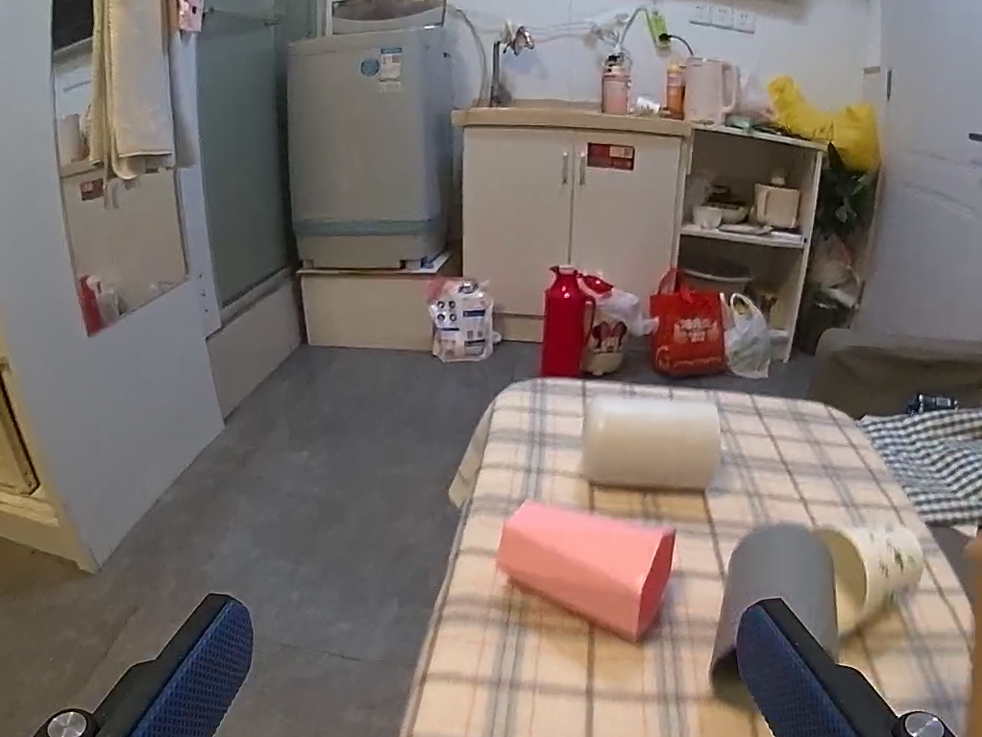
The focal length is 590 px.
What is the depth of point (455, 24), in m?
1.823
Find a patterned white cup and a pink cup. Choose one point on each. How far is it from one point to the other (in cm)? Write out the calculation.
Patterned white cup: at (881, 569), depth ≈ 29.5 cm
Pink cup: at (588, 569), depth ≈ 31.7 cm
Gap across the image ≈ 18.3 cm
Depth gap = 31.7 - 29.5 = 2.2 cm
Distance = sqrt(gap across the image^2 + depth gap^2) = sqrt(18.3^2 + 2.2^2) = 18.4 cm
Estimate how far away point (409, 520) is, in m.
1.210
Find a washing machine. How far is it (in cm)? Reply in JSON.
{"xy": [372, 151], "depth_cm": 166.1}
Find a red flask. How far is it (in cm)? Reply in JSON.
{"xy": [564, 324], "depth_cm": 164.3}
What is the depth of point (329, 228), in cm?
181.8
